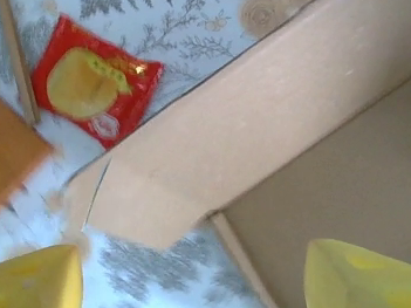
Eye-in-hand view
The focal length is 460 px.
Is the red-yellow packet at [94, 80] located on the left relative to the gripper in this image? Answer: yes
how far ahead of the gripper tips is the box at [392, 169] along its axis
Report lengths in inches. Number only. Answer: 8.9
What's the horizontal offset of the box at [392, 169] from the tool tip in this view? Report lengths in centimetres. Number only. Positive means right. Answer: +16.0
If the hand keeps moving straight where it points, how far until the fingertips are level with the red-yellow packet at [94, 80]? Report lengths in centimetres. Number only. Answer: 27.9
